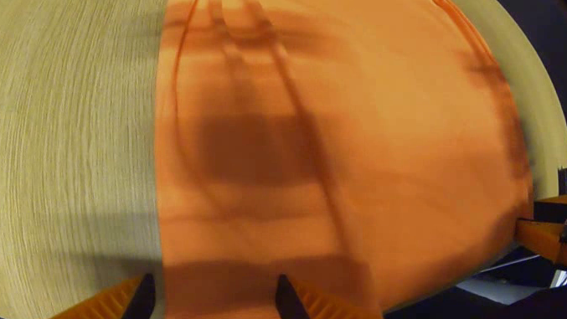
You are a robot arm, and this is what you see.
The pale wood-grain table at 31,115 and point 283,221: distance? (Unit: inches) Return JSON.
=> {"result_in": 7.5}
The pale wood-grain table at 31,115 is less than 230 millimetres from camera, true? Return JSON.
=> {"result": true}
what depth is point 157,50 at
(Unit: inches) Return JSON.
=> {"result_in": 6.2}
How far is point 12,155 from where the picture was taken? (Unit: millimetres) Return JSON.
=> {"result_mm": 114}
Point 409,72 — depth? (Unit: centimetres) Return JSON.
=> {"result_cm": 19.7}
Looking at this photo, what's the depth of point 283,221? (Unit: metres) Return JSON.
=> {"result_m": 0.149}
